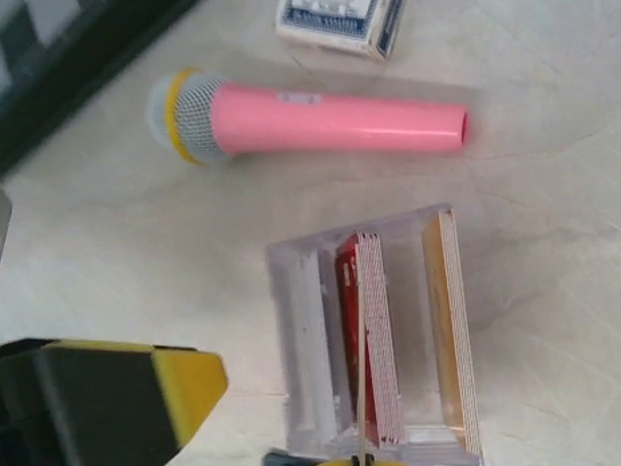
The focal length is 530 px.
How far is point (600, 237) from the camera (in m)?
0.234
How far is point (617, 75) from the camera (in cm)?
23.0
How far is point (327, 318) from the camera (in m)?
0.237
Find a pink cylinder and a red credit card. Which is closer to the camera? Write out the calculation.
Pink cylinder: at (256, 118), depth: about 27.1 cm
Red credit card: at (348, 252), depth: about 23.1 cm
Comparison: 23.1 < 27.1
Closer to the camera: red credit card
